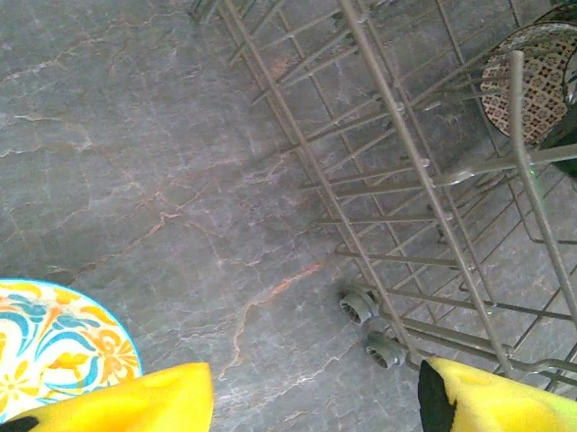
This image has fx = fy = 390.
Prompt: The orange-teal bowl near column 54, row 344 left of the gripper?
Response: Yep

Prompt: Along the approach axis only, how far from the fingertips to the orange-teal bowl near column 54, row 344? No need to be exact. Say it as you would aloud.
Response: Ninety-nine millimetres

